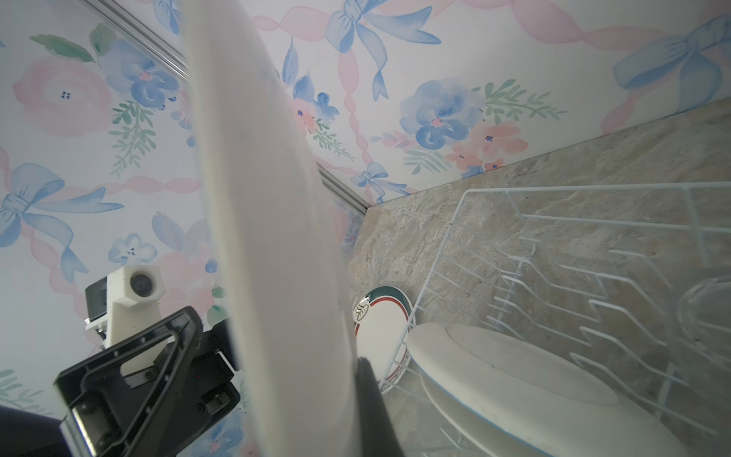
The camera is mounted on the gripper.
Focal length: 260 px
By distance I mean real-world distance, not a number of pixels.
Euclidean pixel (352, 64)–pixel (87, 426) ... 52.6 cm.
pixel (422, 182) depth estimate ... 66.1 cm.
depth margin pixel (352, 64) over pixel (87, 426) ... 33.5 cm.
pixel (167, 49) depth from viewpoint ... 59.2 cm.
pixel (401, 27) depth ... 38.6 cm.
